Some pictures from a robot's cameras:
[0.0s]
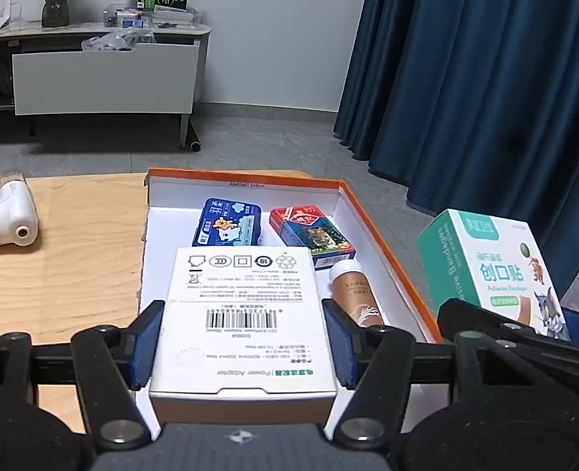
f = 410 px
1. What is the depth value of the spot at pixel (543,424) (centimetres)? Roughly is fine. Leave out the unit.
6
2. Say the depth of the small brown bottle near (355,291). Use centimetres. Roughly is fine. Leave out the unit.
35
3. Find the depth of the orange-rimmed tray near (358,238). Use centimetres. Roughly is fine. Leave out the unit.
44
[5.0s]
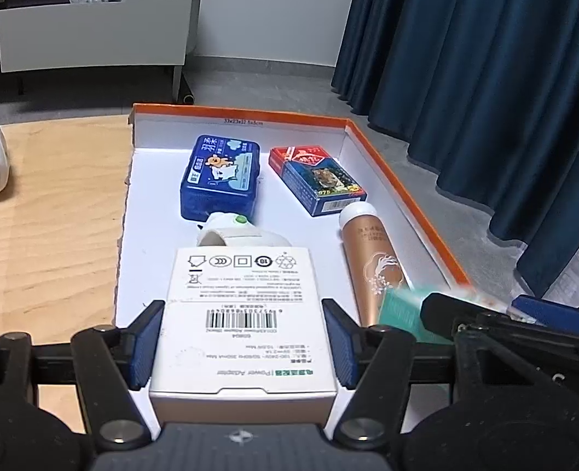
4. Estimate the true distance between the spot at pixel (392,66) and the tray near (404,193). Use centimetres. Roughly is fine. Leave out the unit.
123
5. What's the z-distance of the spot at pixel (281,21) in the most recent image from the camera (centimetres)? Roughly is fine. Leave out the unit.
162
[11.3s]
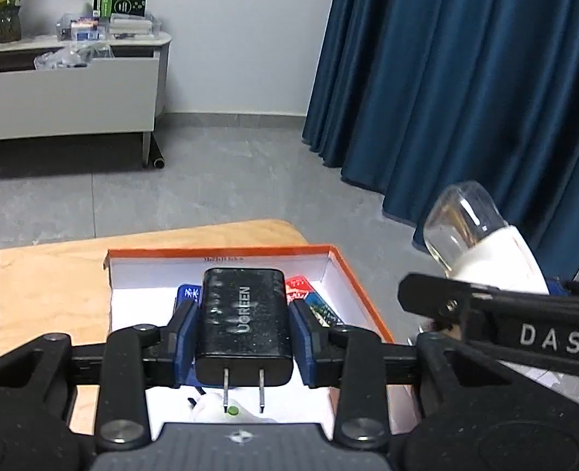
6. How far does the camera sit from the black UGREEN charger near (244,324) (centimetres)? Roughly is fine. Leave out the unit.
13
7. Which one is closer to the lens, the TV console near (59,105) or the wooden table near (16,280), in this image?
wooden table
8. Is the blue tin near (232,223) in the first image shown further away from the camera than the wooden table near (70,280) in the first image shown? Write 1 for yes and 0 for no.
1
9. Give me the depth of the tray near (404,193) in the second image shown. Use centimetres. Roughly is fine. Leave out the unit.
34
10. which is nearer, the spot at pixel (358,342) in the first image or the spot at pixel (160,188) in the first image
spot at pixel (358,342) in the first image
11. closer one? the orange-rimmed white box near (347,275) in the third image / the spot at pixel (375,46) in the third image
orange-rimmed white box near (347,275) in the third image
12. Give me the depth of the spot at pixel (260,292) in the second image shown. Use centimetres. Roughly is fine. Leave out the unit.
15
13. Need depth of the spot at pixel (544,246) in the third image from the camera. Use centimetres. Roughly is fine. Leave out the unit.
89
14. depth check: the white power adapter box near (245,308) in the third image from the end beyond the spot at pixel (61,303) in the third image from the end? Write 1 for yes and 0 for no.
0
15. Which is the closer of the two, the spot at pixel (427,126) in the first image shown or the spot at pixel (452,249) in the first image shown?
spot at pixel (452,249) in the first image shown
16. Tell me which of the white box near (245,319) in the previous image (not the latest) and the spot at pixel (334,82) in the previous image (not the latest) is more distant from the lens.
spot at pixel (334,82) in the previous image (not the latest)
